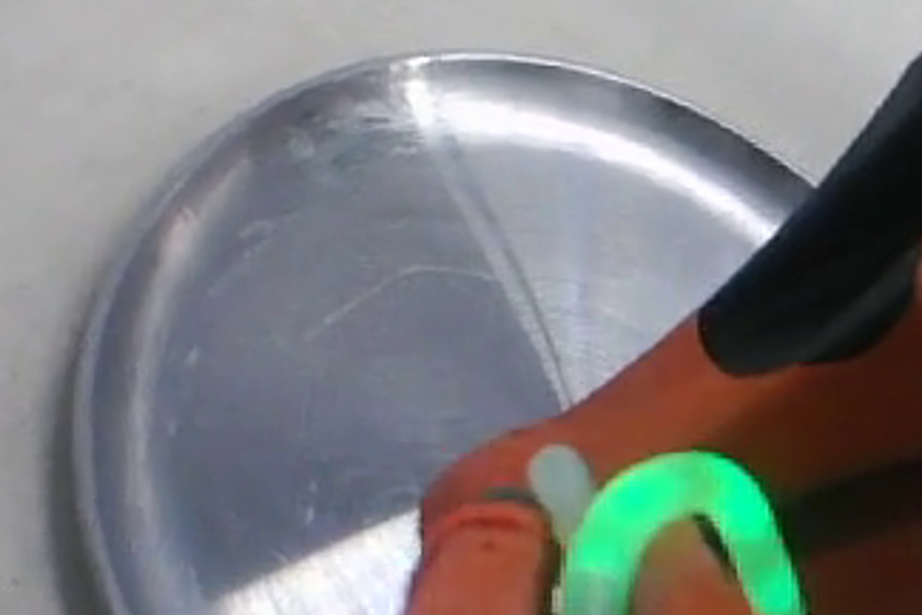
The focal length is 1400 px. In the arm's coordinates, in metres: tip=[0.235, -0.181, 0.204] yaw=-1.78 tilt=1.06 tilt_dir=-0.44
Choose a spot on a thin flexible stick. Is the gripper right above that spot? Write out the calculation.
Thin flexible stick: at (681, 505)
Spot straight below the gripper: below the image
Offset right in the image ≈ -0.002 m
Offset up in the image ≈ -0.002 m
Image right, in the arm's axes = (cos(yaw), sin(yaw)) = (cos(-1.78), sin(-1.78)) = (-0.208, -0.978)
Image up, in the arm's axes = (-sin(yaw), cos(yaw)) = (0.978, -0.208)
Move = offset right × image right + offset up × image up = -0.002 × (-0.208, -0.978) + (-0.002) × (0.978, -0.208) = (-0.002, 0.002) m
Target = tip + move = (0.235, -0.181) + (-0.002, 0.002) = (0.233, -0.179) m
Length of the move = √((-0.002)² + 0.002²) = 0.003 m
Lined up (within 0.02 m)? 0.003 < 0.02, so yes
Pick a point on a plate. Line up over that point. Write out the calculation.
Plate: at (263, 400)
Spot straight below the gripper: below the image
Offset right in the image ≈ 0.005 m
Offset up in the image ≈ 0.138 m
Image right, in the arm's axes = (cos(yaw), sin(yaw)) = (cos(-1.78), sin(-1.78)) = (-0.208, -0.978)
Image up, in the arm's axes = (-sin(yaw), cos(yaw)) = (0.978, -0.208)
Move = offset right × image right + offset up × image up = 0.005 × (-0.208, -0.978) + 0.138 × (0.978, -0.208) = (0.134, -0.034) m
Target = tip + move = (0.235, -0.181) + (0.134, -0.034) = (0.369, -0.215) m
Length of the move = √(0.134² + (-0.034)²) = 0.138 m
Already lined up (within 0.02 m)? 0.138 ≥ 0.02, so no
